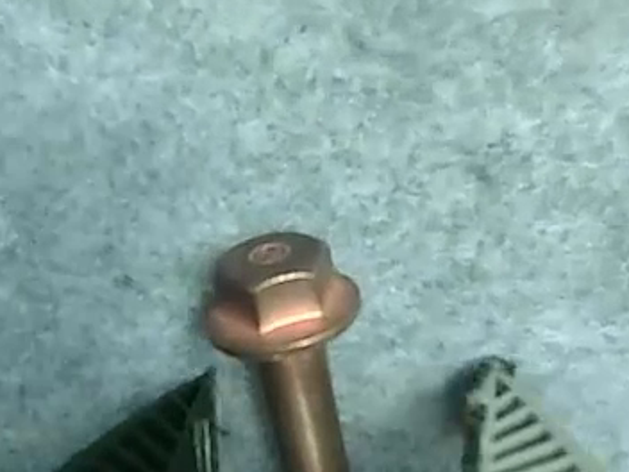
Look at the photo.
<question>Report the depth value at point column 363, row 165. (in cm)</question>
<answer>11.2</answer>
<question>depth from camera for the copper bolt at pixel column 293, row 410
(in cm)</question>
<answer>10.9</answer>
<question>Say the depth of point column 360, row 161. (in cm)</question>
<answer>11.2</answer>
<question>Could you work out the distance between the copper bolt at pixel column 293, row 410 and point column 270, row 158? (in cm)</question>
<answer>3.5</answer>
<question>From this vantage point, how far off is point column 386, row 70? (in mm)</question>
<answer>109</answer>
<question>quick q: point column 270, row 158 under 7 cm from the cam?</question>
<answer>No</answer>
